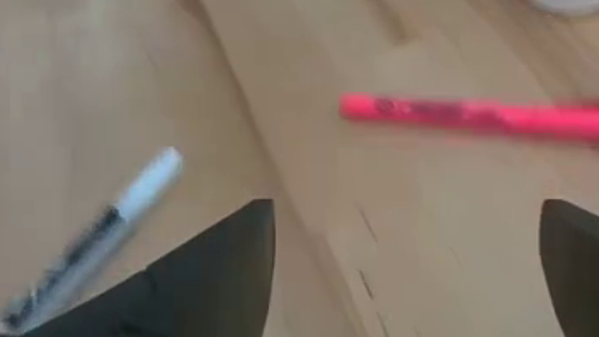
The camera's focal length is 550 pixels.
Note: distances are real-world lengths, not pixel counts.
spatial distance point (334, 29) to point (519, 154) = 10.1 centimetres.
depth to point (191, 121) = 23.3 centimetres.
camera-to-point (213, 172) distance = 21.8 centimetres.
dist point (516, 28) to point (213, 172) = 14.7 centimetres.
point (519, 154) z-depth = 20.5 centimetres.
